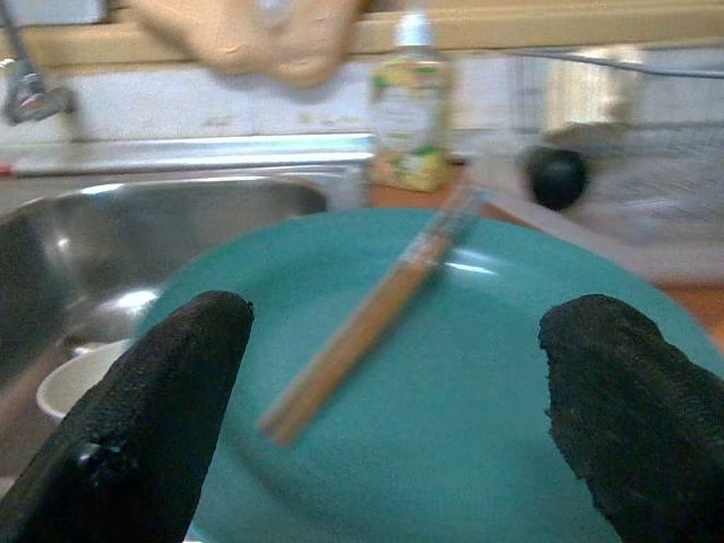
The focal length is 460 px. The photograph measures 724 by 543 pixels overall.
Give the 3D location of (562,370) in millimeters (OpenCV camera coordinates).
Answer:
(39, 20, 88)

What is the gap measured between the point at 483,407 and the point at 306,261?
129mm

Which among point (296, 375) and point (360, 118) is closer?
point (296, 375)

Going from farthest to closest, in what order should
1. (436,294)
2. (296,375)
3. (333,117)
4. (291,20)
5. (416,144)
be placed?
(333,117) > (291,20) > (416,144) > (436,294) > (296,375)

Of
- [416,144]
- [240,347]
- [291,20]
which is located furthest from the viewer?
[291,20]

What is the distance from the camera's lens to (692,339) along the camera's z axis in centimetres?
18.5

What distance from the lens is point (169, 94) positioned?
1.834 feet

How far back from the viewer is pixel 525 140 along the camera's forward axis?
492mm

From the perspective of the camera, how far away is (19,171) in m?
0.568

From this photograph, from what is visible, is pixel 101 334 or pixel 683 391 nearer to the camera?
pixel 683 391

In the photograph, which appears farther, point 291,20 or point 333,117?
point 333,117

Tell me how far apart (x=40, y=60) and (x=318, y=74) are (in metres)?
0.344

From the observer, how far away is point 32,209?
48.3 centimetres

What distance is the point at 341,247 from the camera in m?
0.277

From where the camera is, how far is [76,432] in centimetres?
5.9

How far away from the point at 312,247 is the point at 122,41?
0.455 m

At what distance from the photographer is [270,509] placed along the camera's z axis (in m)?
0.133

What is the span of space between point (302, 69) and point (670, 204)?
1.293ft

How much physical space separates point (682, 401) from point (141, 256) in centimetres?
56.4

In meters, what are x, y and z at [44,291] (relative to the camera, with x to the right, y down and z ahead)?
(-0.346, 0.027, 0.495)

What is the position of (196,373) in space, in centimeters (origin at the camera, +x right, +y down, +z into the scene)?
(-2.7, 1.8, 7.5)

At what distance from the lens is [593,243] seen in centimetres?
31.2

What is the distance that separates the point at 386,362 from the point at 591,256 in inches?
5.11
